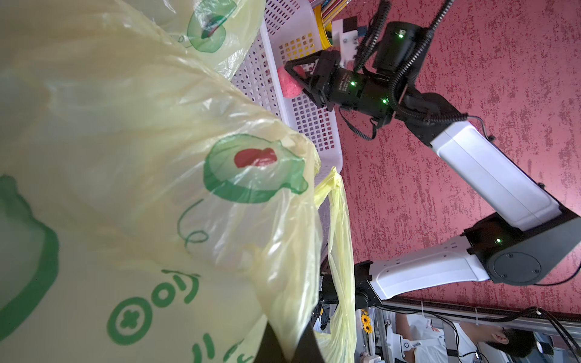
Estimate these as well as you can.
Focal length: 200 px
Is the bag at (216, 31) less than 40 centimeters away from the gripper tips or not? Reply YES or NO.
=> YES
